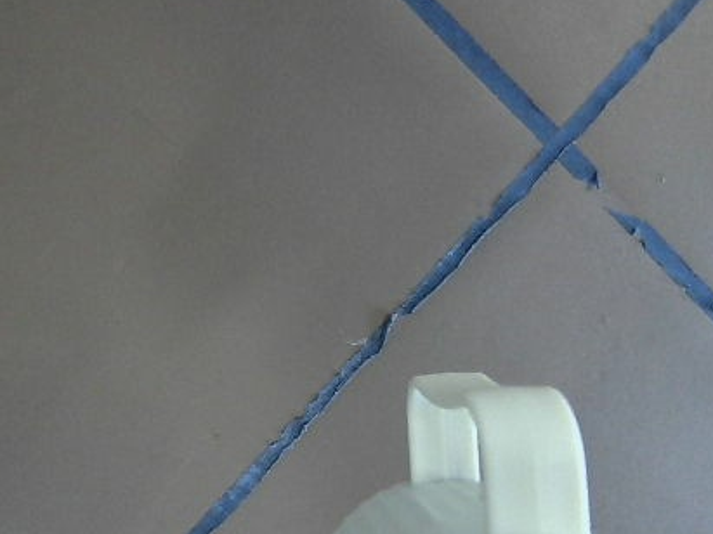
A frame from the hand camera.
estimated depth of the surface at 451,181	0.37 meters
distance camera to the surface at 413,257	0.37 meters
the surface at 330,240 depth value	0.36 meters
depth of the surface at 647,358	0.41 meters
